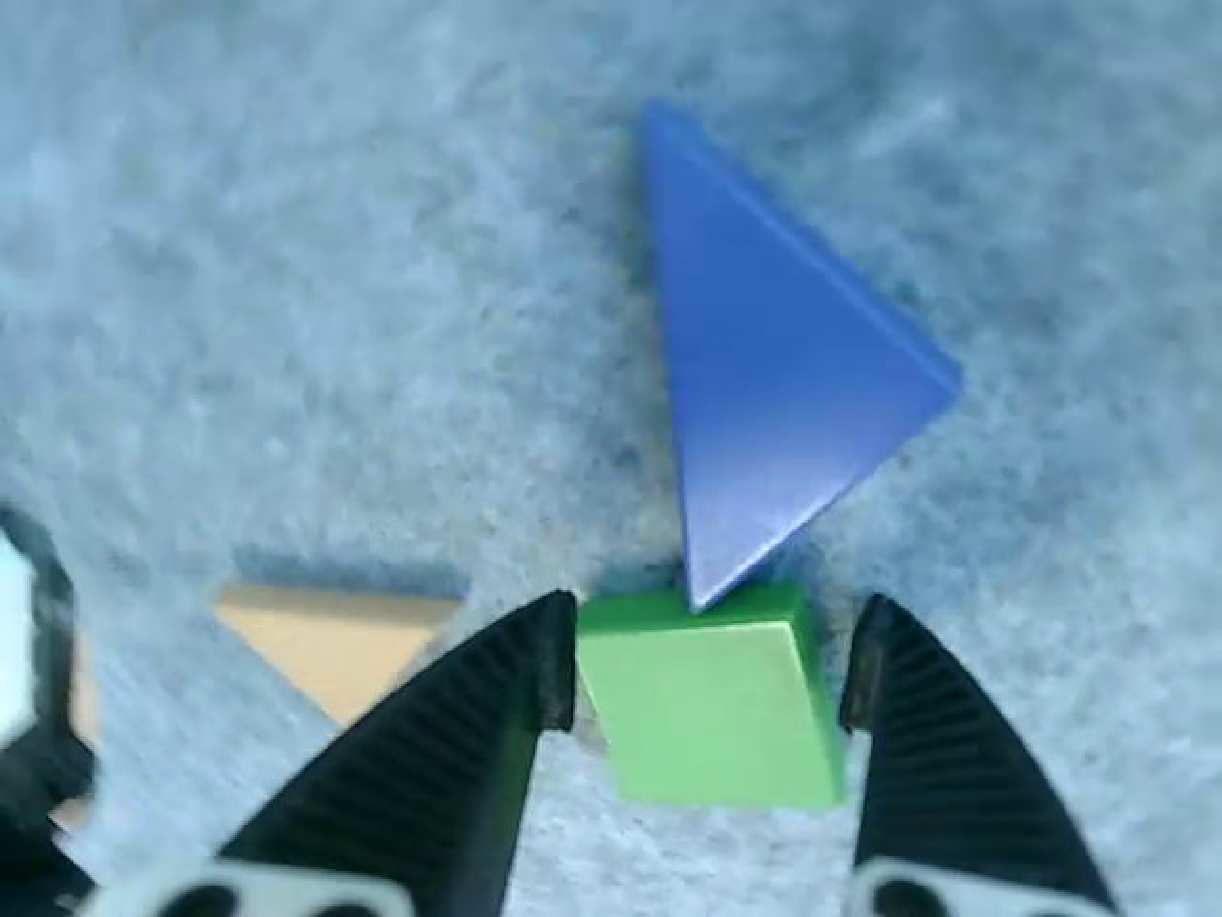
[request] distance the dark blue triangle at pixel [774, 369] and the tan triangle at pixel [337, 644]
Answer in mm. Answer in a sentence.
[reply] Between the dark blue triangle at pixel [774, 369] and the tan triangle at pixel [337, 644], the distance is 89mm.
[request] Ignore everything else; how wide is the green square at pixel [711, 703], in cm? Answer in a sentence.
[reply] A gripper closing on the green square at pixel [711, 703] needs an opening of about 3.5cm.
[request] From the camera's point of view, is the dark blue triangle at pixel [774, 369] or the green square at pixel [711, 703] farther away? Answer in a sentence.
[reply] Between the dark blue triangle at pixel [774, 369] and the green square at pixel [711, 703], the one that lies farther from the camera is the green square.
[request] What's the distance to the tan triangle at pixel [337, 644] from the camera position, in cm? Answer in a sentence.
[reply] The estimated depth of the tan triangle at pixel [337, 644] from the camera is 14.4cm.
